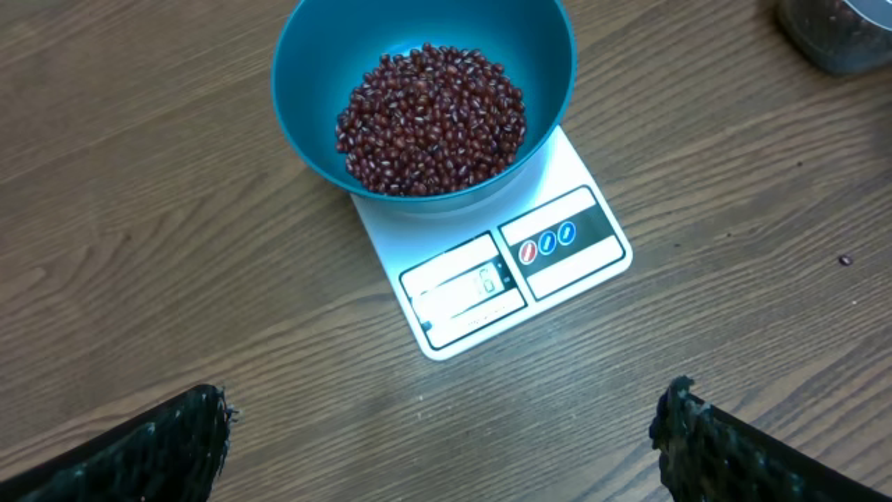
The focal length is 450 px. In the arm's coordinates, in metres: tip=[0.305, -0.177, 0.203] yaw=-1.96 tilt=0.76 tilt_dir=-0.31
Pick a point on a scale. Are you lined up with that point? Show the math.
Scale: pixel (484, 262)
Going straight down, the gripper lands at: (468, 401)
Error right in the picture ≈ 0.012 m
Error up in the picture ≈ 0.087 m
Picture right, in the arm's axes = (cos(yaw), sin(yaw)) = (cos(-1.96), sin(-1.96)) = (-0.379, -0.925)
Picture up, in the arm's axes = (-sin(yaw), cos(yaw)) = (0.925, -0.379)
Move = error right × picture right + error up × picture up = 0.012 × (-0.379, -0.925) + 0.087 × (0.925, -0.379) = (0.076, -0.044) m
Goal = tip + move = (0.305, -0.177) + (0.076, -0.044) = (0.381, -0.221) m
Distance to move = √(0.076² + (-0.044)²) = 0.088 m
Lined up (within 0.02 m)? 0.088 ≥ 0.02, so no
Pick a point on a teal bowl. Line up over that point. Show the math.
Teal bowl: pixel (339, 34)
Going straight down, the gripper lands at: (468, 401)
Error right in the picture ≈ -0.078 m
Error up in the picture ≈ 0.223 m
Picture right, in the arm's axes = (cos(yaw), sin(yaw)) = (cos(-1.96), sin(-1.96)) = (-0.379, -0.925)
Picture up, in the arm's axes = (-sin(yaw), cos(yaw)) = (0.925, -0.379)
Move = error right × picture right + error up × picture up = -0.078 × (-0.379, -0.925) + 0.223 × (0.925, -0.379) = (0.236, -0.012) m
Goal = tip + move = (0.305, -0.177) + (0.236, -0.012) = (0.541, -0.189) m
Distance to move = √(0.236² + (-0.012)²) = 0.236 m
Lined up already (within 0.02 m)? 0.236 ≥ 0.02, so no
